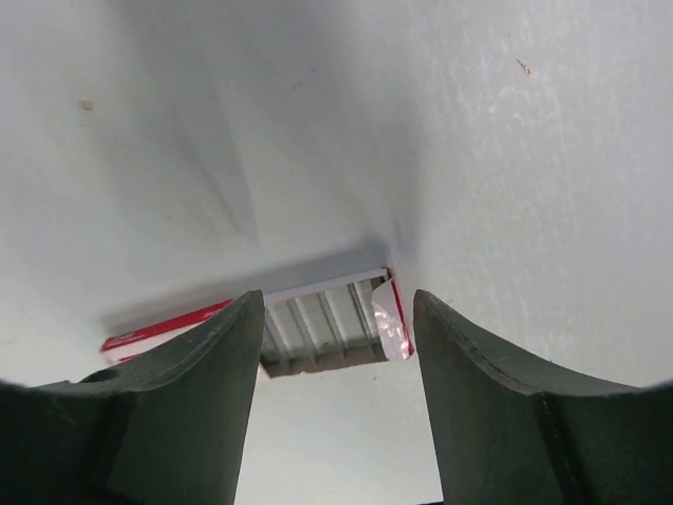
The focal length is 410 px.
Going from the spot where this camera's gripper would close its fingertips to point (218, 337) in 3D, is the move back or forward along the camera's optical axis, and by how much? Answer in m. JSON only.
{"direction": "back", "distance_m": 0.050}

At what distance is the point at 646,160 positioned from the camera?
0.13 meters

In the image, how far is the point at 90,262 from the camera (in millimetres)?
172

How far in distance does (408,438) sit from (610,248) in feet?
0.42

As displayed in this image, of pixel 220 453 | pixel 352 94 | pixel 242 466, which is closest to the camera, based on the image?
pixel 220 453

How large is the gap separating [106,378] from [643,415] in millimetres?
81

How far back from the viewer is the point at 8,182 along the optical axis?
15.7 cm

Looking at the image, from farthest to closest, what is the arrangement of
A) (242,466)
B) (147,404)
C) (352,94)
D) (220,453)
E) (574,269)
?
(242,466)
(574,269)
(352,94)
(220,453)
(147,404)

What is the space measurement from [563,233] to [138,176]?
154 millimetres

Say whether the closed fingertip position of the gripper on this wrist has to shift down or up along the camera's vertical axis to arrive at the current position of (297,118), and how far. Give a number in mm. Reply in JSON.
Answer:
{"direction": "up", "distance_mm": 61}

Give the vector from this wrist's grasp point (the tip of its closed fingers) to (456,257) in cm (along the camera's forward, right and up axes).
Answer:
(0.2, 4.4, 1.6)

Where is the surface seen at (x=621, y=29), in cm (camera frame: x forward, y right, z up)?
(11.2, 7.7, 6.2)

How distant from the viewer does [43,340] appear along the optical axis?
19.8 cm

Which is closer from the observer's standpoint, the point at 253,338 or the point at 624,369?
the point at 253,338

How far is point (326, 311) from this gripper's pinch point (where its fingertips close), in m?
0.02

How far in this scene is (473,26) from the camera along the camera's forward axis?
0.12m

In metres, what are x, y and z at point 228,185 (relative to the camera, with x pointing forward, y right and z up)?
(0.148, -0.041, 0.025)

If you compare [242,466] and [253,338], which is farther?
[242,466]

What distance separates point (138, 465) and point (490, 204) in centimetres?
12.4

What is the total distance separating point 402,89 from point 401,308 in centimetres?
7.7

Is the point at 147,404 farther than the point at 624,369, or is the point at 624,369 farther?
the point at 624,369

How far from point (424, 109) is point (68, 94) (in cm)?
11.9

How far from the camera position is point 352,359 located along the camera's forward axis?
17.3 centimetres

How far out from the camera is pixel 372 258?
0.513ft

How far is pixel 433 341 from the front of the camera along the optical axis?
11.6cm

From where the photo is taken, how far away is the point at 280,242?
0.517ft

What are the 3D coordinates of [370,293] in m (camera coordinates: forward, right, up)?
(0.160, 0.011, -0.015)
